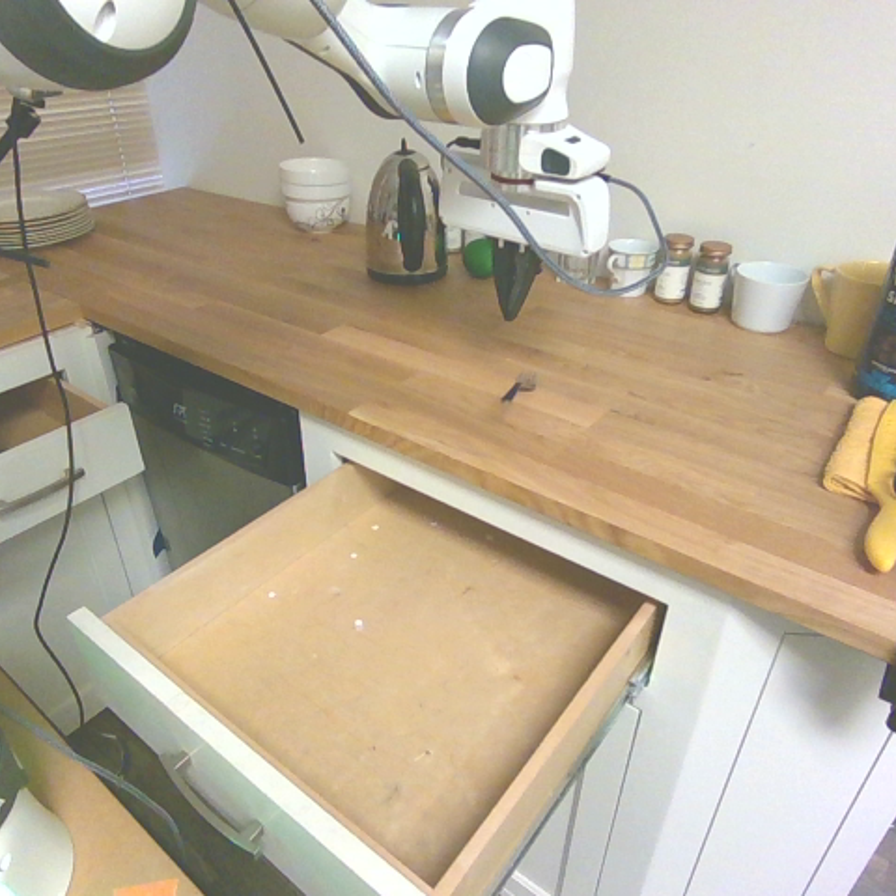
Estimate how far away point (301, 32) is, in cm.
48.8
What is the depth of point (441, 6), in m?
0.630
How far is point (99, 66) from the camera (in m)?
0.326
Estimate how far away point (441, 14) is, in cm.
62.0
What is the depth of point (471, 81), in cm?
60.3
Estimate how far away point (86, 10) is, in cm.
30.6
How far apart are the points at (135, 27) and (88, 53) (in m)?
0.024
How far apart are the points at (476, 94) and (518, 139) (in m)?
0.105
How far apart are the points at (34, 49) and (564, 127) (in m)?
0.527
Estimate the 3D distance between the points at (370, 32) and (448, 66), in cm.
8.9
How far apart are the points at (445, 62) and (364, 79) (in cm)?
9.0
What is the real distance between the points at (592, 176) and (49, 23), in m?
0.530
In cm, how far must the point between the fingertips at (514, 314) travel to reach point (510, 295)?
2.7
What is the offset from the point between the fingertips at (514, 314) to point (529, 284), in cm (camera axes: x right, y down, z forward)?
1.2, -2.8, -3.0
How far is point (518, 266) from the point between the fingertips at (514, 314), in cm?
6.6
